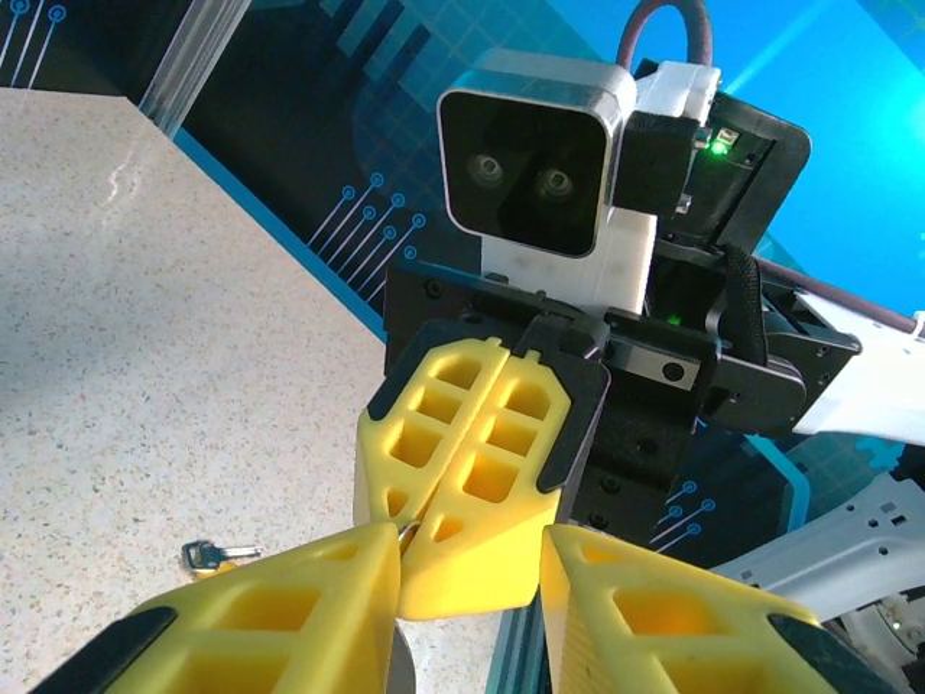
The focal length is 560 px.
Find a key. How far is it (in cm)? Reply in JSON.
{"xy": [204, 557], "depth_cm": 36.8}
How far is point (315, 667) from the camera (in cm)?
5.5
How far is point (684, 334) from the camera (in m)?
0.160
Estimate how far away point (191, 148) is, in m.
0.743
